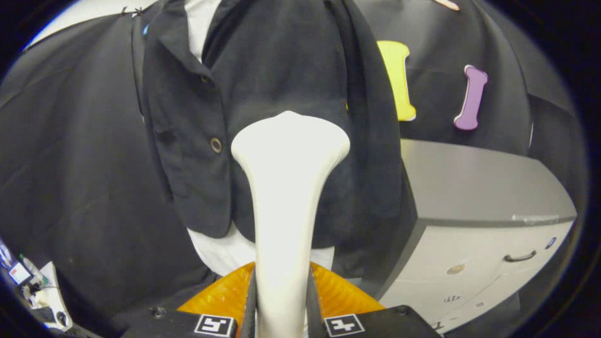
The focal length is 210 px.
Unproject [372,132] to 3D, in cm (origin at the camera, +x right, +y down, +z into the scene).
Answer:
(9.9, -5.9, 26.8)

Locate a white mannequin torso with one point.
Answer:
(206, 10)

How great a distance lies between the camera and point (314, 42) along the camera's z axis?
0.749 ft

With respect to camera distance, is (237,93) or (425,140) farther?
(425,140)

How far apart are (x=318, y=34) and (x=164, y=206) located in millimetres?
1115

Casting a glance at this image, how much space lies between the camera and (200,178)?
1.061 feet

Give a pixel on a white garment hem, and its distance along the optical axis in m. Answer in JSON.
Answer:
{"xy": [218, 252], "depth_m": 0.376}

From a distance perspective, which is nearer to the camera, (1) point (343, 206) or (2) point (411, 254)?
(2) point (411, 254)

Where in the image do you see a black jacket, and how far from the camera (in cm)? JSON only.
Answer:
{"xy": [279, 77], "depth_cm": 24.8}

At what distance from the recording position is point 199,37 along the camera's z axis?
240 mm

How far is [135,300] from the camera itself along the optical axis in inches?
26.64

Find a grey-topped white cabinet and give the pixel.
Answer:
(476, 217)

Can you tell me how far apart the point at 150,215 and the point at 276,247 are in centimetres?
108.1

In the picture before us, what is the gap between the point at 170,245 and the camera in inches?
37.59

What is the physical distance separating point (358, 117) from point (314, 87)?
0.077 meters

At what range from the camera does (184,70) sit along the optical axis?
0.836ft

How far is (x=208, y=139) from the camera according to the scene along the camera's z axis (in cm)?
29.5

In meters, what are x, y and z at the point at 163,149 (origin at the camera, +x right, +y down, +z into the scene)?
(-0.263, -0.048, 0.332)

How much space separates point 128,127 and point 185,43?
2.491ft

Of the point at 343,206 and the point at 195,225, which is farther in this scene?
the point at 195,225

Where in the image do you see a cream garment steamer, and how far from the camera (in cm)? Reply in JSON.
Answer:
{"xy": [285, 205], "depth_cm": 13.0}

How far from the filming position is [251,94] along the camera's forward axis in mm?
259

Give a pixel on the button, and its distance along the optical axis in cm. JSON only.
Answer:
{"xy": [215, 145], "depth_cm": 29.3}
